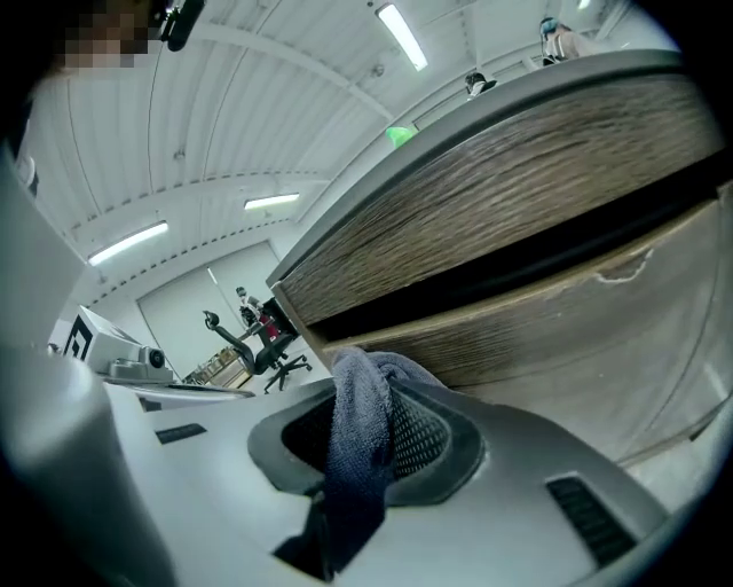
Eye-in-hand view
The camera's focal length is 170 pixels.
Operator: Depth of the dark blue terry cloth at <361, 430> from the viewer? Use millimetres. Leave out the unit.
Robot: 73
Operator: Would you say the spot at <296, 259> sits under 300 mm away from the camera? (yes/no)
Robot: yes
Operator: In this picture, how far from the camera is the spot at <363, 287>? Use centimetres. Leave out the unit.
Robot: 11.4
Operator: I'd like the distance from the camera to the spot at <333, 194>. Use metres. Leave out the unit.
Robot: 3.800
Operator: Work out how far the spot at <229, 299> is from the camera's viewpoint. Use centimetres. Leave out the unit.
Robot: 322.8
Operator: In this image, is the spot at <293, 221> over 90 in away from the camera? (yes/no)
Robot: yes
